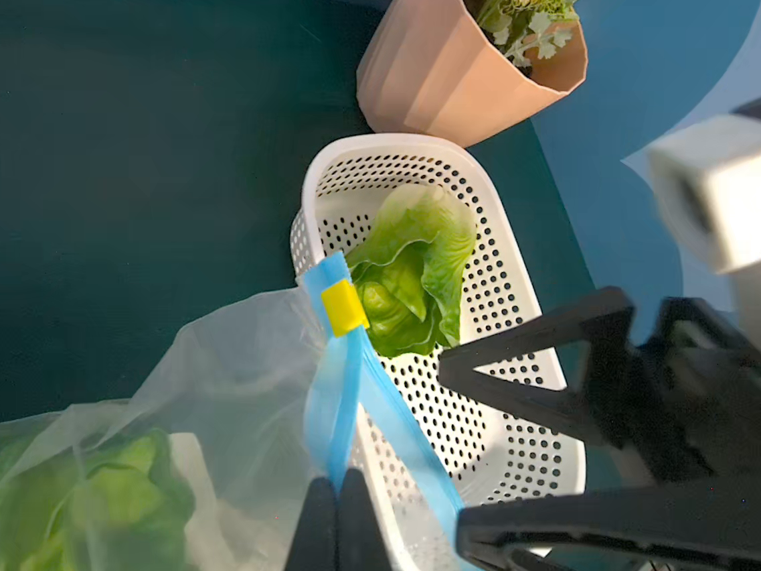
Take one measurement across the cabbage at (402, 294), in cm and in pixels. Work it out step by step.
True span ≈ 15.8 cm
Endpoints: (393, 356), (419, 185)
Apparent span = √((419 - 393)² + (356 - 185)²) = 173 px
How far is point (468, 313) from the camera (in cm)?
50.0
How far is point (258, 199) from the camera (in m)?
0.423
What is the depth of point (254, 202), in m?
0.420
